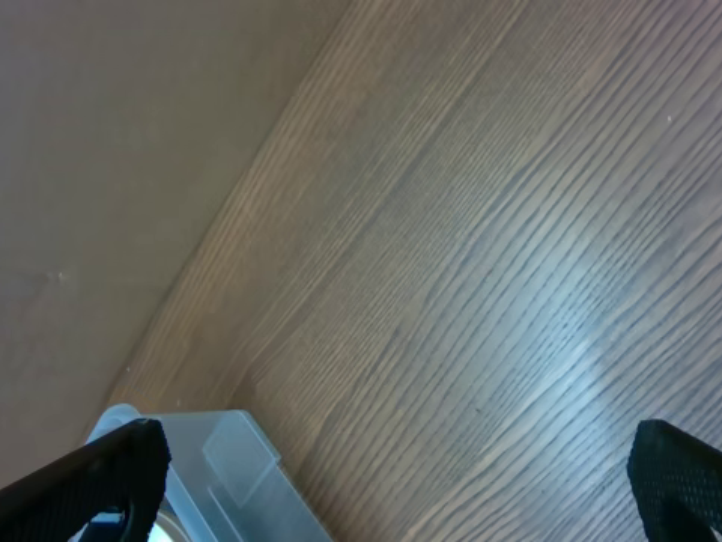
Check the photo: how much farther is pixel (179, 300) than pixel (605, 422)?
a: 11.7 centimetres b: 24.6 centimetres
b
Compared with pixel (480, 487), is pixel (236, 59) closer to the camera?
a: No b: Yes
a
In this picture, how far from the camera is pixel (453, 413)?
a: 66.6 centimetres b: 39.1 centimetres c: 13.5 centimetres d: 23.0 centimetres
b
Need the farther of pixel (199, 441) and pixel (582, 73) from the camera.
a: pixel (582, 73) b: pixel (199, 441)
b
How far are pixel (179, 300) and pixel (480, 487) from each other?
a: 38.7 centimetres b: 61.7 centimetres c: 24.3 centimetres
a
